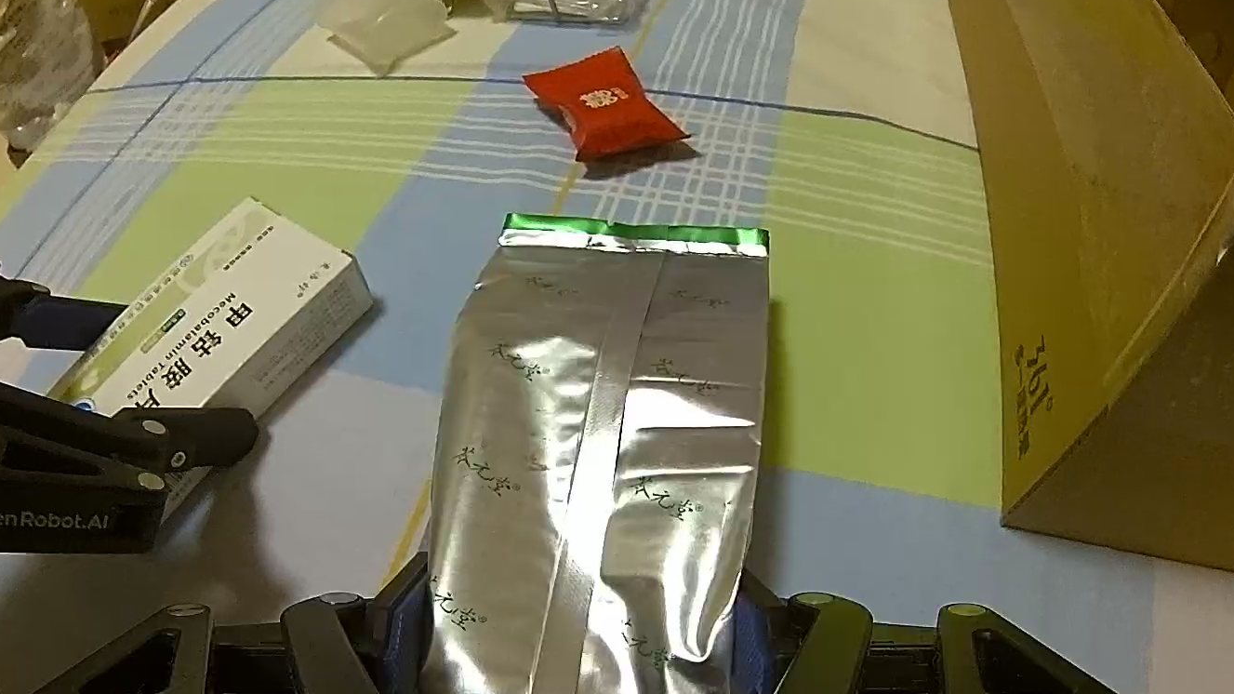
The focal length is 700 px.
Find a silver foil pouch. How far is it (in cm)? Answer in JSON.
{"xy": [600, 433], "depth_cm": 13.4}
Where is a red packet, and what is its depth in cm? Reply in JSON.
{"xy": [604, 106], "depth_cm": 25.7}
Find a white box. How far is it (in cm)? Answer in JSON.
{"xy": [258, 300], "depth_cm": 20.8}
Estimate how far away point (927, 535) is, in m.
0.171
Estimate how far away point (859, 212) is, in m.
0.234
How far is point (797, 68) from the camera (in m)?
0.285
